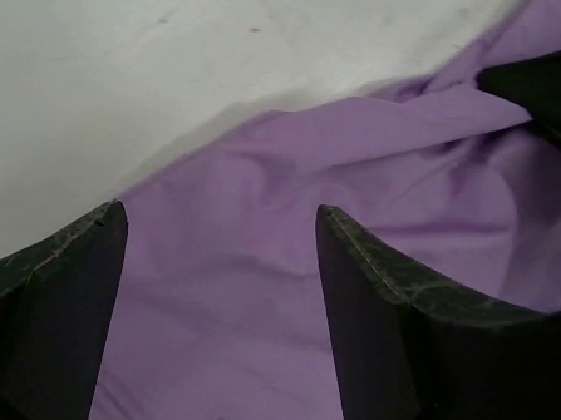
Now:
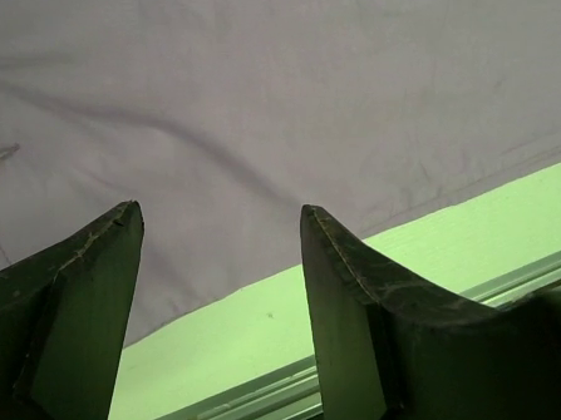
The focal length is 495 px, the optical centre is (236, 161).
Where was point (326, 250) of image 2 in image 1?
on the gripper
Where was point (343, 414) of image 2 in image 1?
on the gripper
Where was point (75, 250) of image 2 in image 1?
on the gripper
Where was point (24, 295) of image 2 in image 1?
on the gripper
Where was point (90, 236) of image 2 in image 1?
on the gripper
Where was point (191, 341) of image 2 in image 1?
out of view
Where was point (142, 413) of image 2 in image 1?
out of view
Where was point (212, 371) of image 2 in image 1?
out of view
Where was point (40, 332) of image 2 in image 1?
on the gripper
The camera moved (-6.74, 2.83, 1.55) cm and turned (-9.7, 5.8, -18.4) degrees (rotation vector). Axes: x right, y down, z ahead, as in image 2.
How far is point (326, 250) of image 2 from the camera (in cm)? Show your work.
Same point in image 1: it moves with the camera, so can't triangulate
Estimated depth ≈ 10.6 cm
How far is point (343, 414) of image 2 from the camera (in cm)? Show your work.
Same point in image 1: it moves with the camera, so can't triangulate
Estimated depth ≈ 8.8 cm
